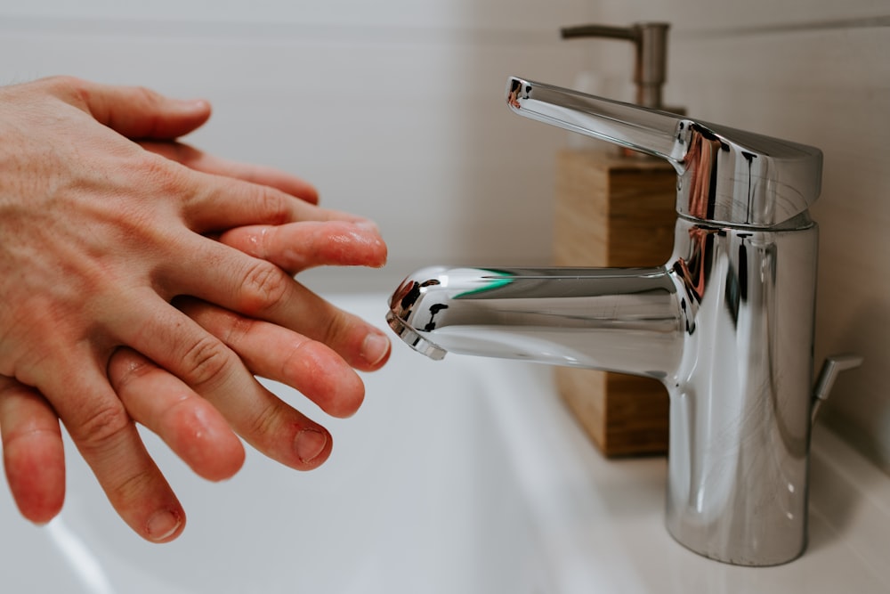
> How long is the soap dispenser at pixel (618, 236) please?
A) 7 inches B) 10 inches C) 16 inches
A)
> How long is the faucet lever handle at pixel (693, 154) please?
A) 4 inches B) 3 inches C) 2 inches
A)
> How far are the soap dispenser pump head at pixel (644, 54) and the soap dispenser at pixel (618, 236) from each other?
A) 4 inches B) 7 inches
A)
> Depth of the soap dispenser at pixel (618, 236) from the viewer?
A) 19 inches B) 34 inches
A)
